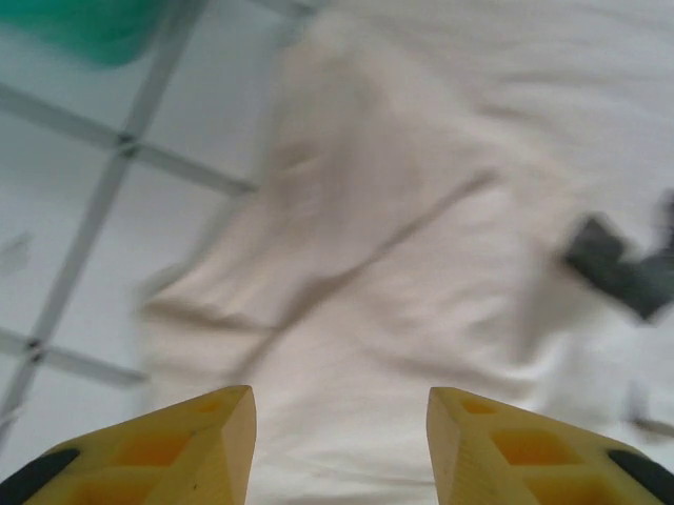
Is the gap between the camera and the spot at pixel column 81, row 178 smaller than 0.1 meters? No.
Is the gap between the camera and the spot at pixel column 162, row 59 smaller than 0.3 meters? Yes.
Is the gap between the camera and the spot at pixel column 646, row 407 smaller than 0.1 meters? No.
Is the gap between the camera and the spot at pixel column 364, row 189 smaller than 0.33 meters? Yes.
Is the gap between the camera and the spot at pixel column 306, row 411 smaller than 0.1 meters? No.
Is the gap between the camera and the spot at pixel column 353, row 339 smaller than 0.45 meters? Yes.
